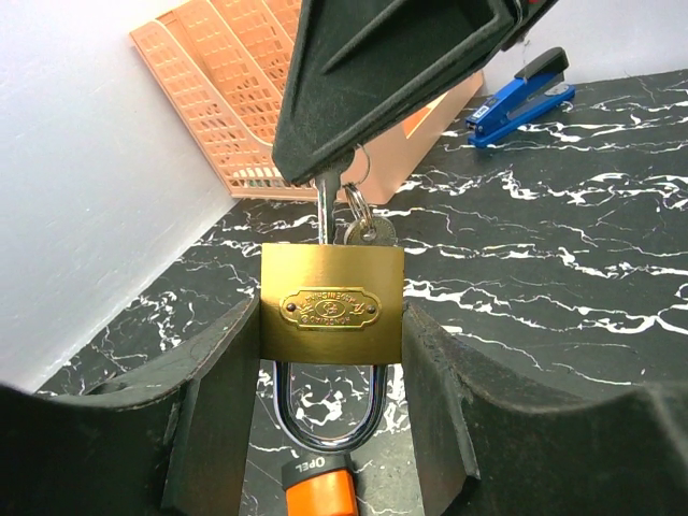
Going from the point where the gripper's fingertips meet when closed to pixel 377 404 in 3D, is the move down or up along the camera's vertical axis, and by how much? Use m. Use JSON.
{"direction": "down", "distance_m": 0.032}

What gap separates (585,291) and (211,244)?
0.479m

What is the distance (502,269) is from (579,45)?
40.2cm

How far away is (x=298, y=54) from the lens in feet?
0.437

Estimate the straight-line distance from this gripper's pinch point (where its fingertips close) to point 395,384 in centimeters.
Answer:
19.1

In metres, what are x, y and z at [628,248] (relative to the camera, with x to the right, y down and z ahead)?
(0.230, -0.010, 0.328)

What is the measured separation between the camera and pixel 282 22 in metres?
0.713

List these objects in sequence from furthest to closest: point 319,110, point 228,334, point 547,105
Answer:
point 547,105
point 319,110
point 228,334

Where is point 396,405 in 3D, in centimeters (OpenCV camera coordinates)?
(4.4, 10.5, 30.5)

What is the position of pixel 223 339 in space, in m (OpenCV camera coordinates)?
(-0.029, 0.020, 0.107)

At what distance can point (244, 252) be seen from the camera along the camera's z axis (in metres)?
0.559

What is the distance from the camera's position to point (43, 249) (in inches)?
20.17

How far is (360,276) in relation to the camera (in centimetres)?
13.7

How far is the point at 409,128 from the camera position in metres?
0.575

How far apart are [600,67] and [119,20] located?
64.3 cm

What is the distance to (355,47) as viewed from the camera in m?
0.129

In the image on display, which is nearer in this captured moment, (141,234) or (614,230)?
(614,230)

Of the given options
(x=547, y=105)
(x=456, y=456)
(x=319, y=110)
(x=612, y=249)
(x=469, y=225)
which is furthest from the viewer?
(x=547, y=105)

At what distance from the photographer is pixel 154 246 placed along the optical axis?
61.5 cm

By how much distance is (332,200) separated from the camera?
5.89 inches

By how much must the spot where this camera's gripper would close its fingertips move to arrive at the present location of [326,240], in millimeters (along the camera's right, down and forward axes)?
(-2, -26, 1)

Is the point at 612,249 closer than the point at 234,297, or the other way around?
the point at 612,249

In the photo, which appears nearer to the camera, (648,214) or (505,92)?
(648,214)

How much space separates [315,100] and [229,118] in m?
0.483

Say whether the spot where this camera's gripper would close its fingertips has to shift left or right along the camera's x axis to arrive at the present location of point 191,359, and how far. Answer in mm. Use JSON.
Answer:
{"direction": "left", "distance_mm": 30}

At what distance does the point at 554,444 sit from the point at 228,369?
0.253 feet

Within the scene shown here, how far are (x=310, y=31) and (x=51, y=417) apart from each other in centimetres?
12.7
